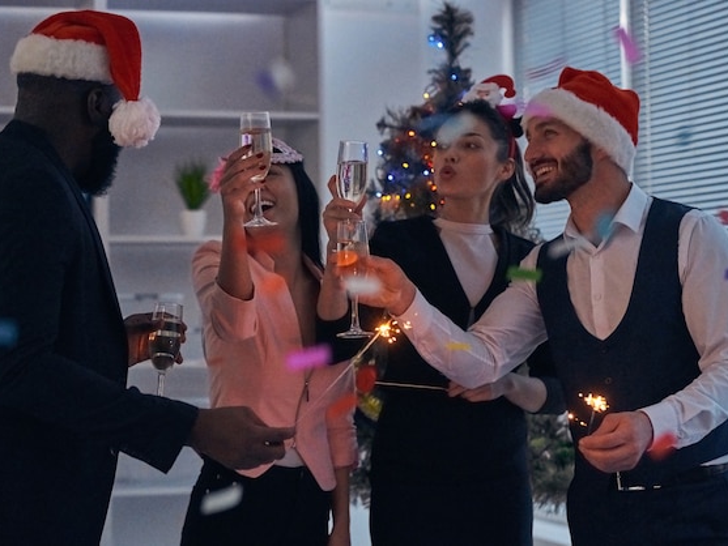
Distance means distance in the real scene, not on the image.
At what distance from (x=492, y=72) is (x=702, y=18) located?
1310mm

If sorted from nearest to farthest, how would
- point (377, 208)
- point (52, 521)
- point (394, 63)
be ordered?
point (52, 521), point (377, 208), point (394, 63)

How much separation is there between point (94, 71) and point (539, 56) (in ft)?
11.1

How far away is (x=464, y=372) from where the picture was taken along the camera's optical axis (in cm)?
269

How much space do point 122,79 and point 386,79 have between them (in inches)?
118

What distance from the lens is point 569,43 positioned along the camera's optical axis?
5.04 meters

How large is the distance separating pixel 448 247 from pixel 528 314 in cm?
30

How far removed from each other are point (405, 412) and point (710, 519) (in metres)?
0.76

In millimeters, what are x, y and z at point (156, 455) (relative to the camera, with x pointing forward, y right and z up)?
(2031, -359, -315)

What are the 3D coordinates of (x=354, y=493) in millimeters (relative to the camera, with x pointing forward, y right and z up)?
(4457, -35, -833)

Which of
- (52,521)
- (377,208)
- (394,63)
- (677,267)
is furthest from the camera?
(394,63)

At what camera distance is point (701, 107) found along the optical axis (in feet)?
13.8

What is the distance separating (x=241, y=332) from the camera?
256 cm

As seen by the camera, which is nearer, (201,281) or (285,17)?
(201,281)

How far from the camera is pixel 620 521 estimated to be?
2403mm

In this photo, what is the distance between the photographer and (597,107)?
8.94 ft

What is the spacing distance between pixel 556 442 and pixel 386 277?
196cm

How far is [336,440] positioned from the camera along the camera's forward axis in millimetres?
2767

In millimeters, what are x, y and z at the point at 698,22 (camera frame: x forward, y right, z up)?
(4230, 1197, 895)

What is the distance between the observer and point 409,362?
2.84 m

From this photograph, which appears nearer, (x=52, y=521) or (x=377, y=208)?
(x=52, y=521)

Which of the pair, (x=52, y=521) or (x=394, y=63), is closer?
(x=52, y=521)

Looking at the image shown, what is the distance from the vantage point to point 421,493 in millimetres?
2734
